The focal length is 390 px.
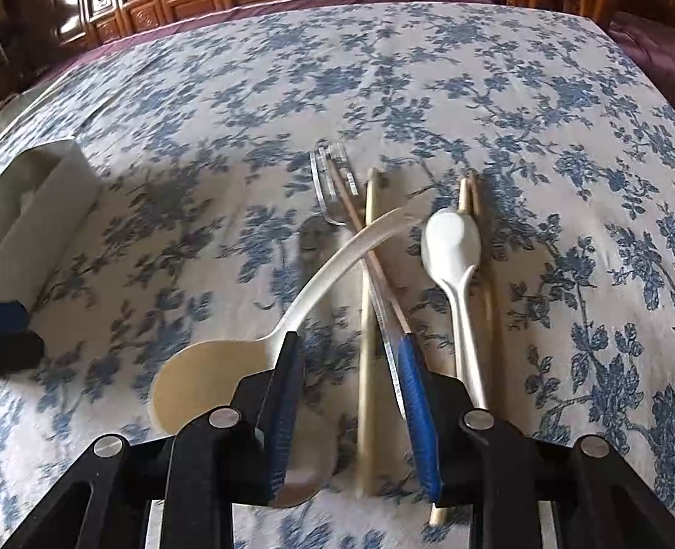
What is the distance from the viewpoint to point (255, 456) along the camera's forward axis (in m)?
0.07

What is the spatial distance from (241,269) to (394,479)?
0.457 ft

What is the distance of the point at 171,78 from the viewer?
432mm

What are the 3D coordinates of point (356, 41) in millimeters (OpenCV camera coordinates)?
(21, -274, 400)

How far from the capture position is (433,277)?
0.600ft

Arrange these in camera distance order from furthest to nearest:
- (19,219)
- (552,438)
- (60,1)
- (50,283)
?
(60,1) → (50,283) → (19,219) → (552,438)

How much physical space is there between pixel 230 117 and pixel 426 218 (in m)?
0.22

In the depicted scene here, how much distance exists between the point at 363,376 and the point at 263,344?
1.85 inches

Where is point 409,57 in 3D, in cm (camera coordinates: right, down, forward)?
(7.4, -22.5, 35.4)

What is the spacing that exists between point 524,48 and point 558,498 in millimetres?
448

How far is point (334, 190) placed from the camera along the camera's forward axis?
0.801ft

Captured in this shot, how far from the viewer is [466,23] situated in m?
0.41

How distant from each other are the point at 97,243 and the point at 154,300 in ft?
0.30

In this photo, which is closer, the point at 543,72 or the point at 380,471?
the point at 380,471

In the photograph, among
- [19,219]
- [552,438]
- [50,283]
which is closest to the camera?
[552,438]

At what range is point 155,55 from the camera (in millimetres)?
521

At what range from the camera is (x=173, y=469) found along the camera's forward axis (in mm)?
64

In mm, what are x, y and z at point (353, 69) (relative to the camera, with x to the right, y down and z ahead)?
(15, -205, 351)

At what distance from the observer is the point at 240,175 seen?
27.3 cm

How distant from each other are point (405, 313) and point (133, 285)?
6.67 inches

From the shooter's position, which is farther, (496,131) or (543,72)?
(543,72)

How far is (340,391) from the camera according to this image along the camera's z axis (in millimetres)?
169

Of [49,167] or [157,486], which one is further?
[49,167]
